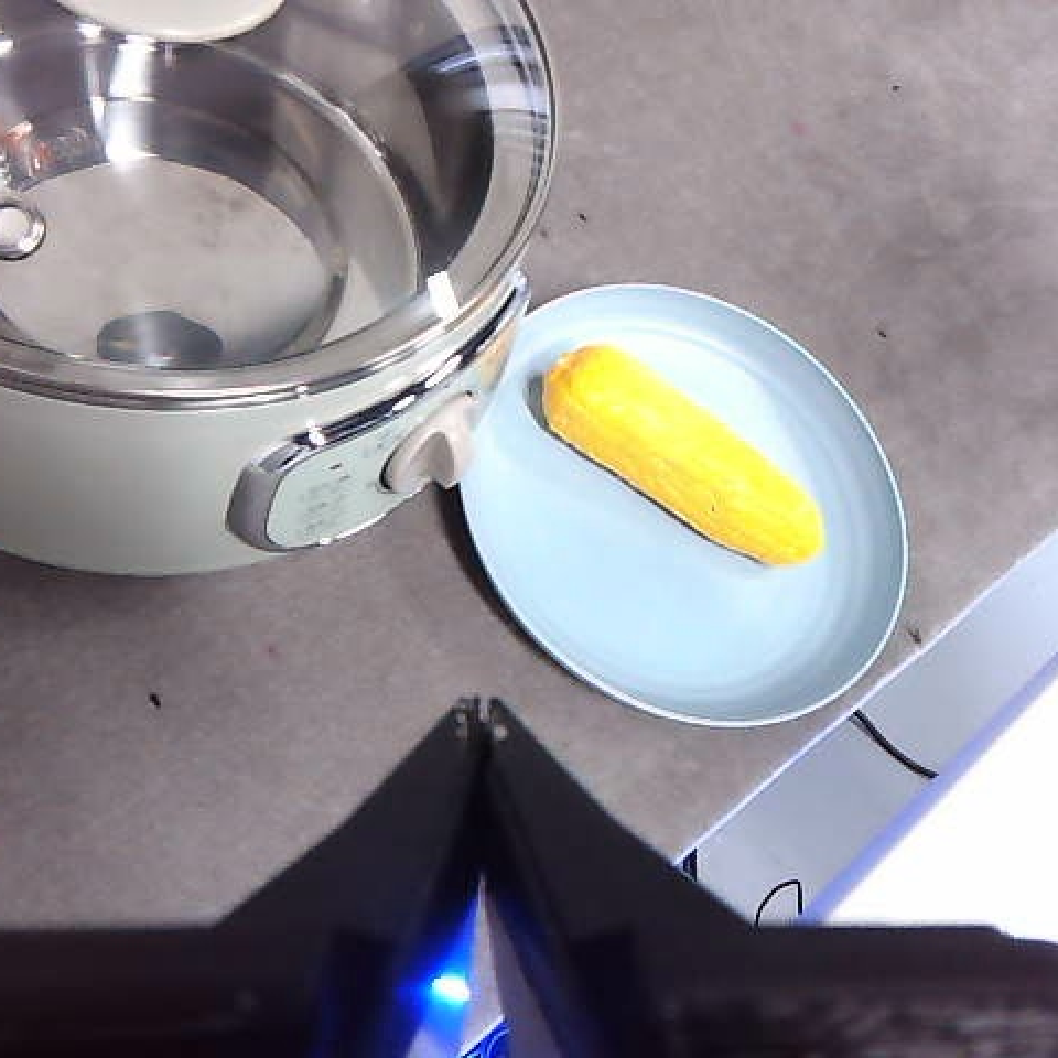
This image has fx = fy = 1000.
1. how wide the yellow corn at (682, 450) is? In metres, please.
0.044 m
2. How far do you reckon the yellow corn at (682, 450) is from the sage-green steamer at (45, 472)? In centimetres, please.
It comes to 24.2 cm.
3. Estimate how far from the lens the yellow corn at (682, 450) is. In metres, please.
Approximately 0.408 m.
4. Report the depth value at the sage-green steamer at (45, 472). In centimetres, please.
Maybe 27.3 cm.
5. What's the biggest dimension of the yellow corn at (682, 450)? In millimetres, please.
135 mm.
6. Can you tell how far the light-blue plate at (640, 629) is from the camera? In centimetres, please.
That's 40.3 cm.
